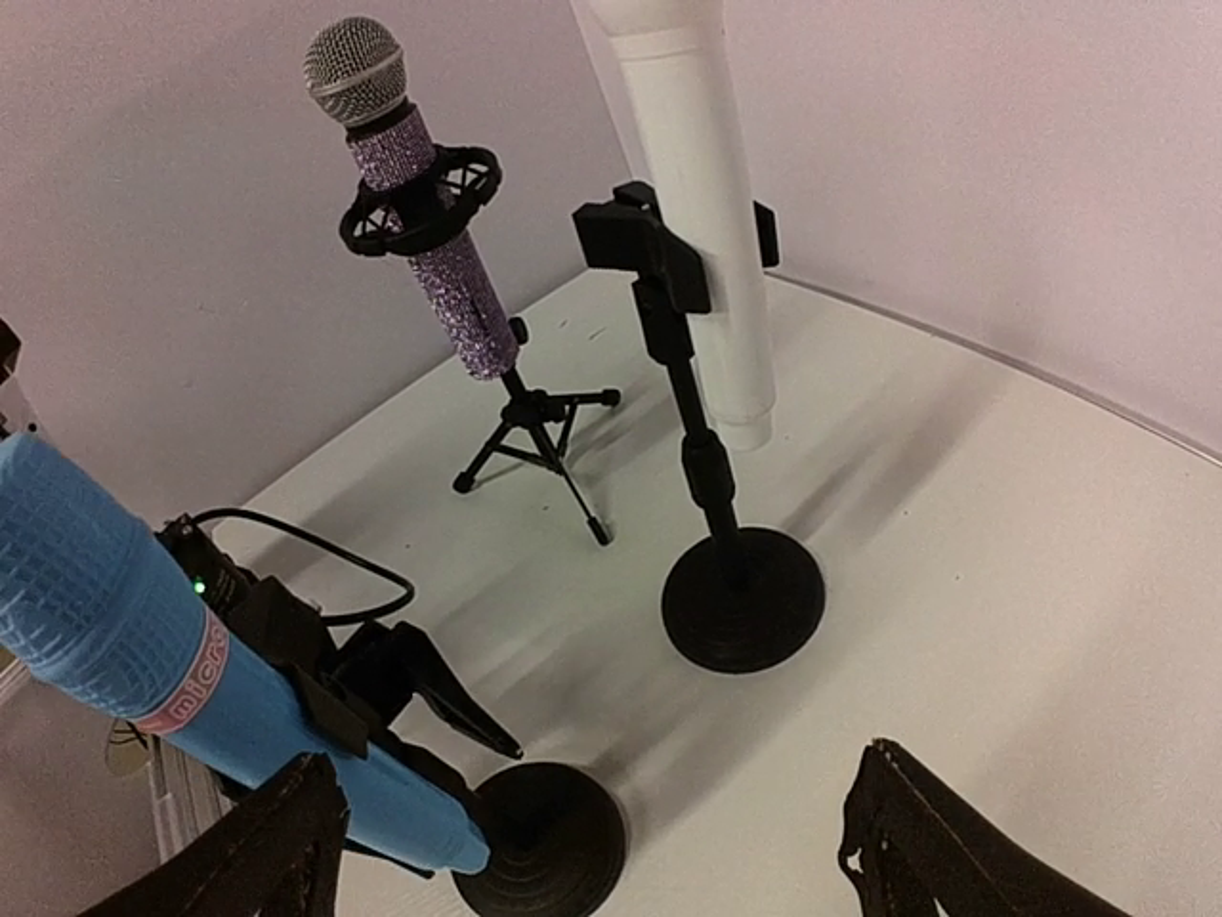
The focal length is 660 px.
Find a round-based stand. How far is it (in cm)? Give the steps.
Location: (736, 631)
Edge pixels: (665, 625), (821, 580)
Span in the image = sqrt((821 - 665)**2 + (625 - 580)**2) = 162 px
Physical span ~ 10.7 cm
Depth = focal length * physical span / span in the image = 660 * 10.7 / 162 = 43.6 cm
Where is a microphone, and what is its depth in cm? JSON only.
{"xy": [669, 42], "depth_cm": 16.6}
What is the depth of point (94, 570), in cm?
10.4
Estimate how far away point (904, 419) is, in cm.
49.7
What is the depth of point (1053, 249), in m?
0.42
